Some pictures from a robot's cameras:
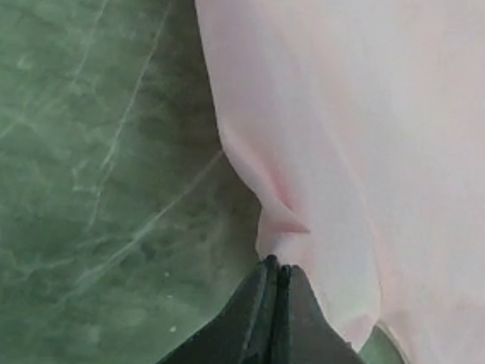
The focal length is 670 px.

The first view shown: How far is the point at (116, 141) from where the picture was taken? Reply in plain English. The camera's distance to the point at (116, 141) comes out to 268 mm.
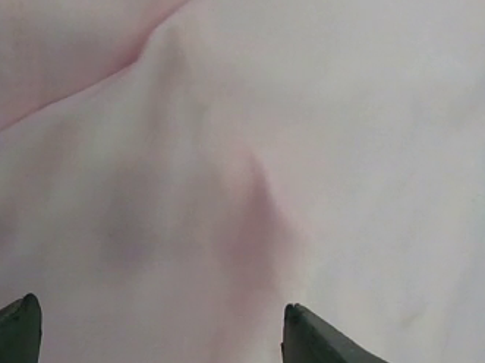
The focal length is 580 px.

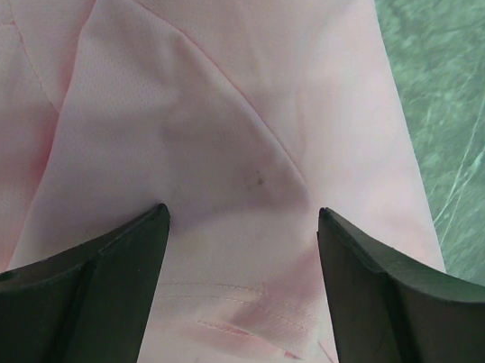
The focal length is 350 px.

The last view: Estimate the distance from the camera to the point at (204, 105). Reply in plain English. Seen from the camera, the point at (204, 105) lies at a depth of 142 mm.
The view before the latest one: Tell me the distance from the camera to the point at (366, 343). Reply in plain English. The range from the camera to the point at (366, 343) is 289 mm.
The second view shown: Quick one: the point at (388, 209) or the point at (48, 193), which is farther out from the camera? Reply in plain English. Comparing how far the point at (48, 193) and the point at (388, 209) are from the camera, the farther is the point at (388, 209).
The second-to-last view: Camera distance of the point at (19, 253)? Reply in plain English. The estimated depth of the point at (19, 253) from the camera is 175 mm.
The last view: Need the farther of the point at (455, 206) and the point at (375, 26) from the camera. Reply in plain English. As for the point at (455, 206) and the point at (375, 26), the farther away is the point at (455, 206).
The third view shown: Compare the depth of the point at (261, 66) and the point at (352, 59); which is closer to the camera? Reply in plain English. Of the point at (261, 66) and the point at (352, 59), the camera is closer to the point at (261, 66).
